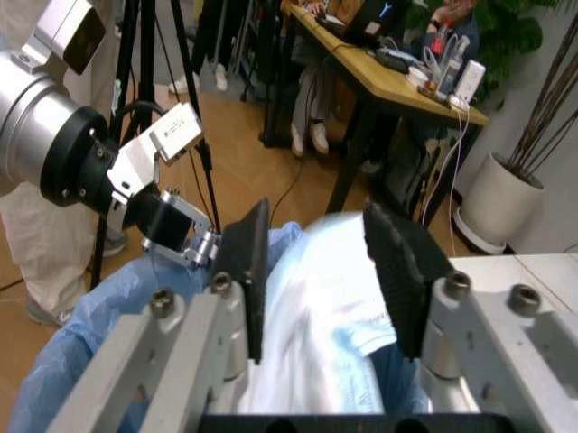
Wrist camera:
greater camera distance (pixel (277, 147), pixel (249, 171)): pixel (277, 147)
distance from pixel (277, 147) to pixel (219, 109): 0.53 m
estimated depth of pixel (219, 109): 2.30 m
pixel (270, 37) to pixel (372, 80) depth separation: 0.68 m
depth reading for pixel (542, 217): 2.05 m
range to pixel (487, 185): 1.99 m
